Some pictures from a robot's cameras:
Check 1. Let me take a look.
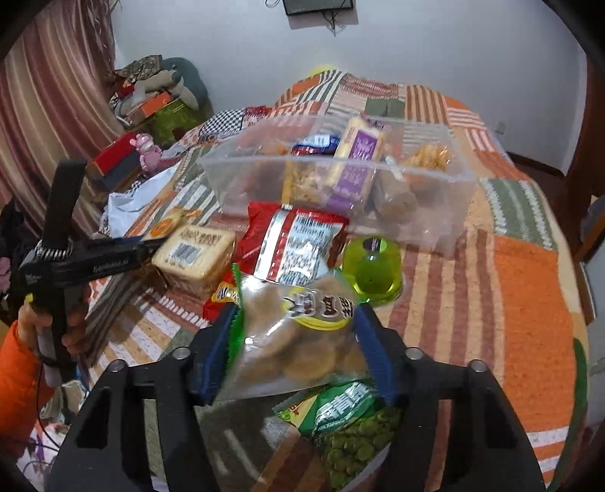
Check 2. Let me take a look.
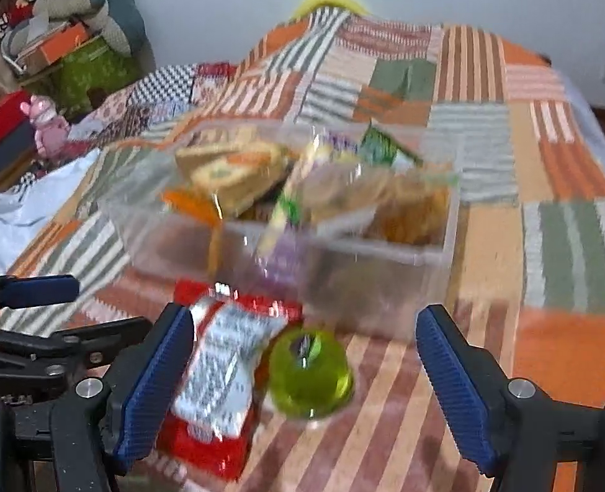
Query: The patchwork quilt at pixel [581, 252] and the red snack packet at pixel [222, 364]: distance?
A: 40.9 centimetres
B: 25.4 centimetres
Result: B
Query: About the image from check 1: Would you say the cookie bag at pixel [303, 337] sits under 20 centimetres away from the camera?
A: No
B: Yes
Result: B
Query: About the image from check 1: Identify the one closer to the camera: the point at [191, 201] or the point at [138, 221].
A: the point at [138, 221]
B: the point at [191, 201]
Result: B
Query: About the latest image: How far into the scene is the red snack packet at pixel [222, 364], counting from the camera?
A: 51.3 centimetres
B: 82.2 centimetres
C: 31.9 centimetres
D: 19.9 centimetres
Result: D
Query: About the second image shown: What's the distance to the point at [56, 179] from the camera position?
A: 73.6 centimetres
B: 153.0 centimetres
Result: A
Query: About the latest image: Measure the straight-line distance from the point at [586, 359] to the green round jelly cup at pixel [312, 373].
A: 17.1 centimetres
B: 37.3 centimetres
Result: A
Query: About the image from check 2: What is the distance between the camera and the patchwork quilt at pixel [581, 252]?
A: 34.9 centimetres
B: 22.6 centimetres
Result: B
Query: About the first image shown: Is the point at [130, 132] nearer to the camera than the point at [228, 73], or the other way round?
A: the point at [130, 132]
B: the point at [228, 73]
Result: A
